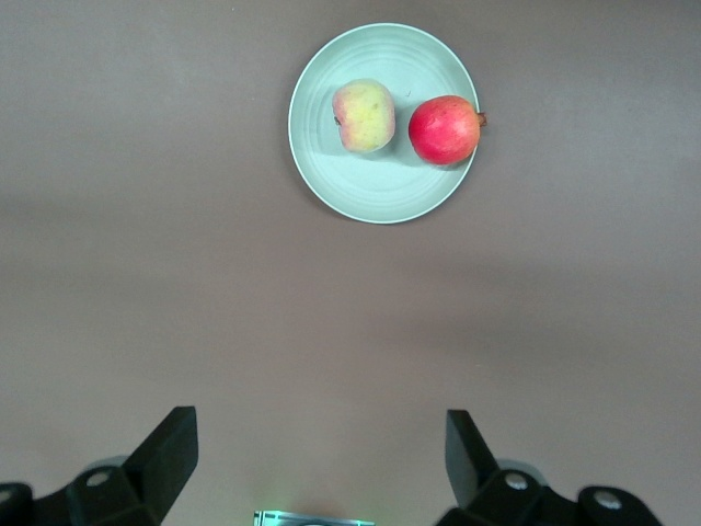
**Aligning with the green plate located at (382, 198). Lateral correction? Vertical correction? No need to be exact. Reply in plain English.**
5 centimetres to the right and 10 centimetres up, then it's aligned.

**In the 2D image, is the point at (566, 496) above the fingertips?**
No.

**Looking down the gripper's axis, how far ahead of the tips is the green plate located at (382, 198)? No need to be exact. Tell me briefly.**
Around 39 centimetres to go.

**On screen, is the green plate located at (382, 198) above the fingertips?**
Yes.

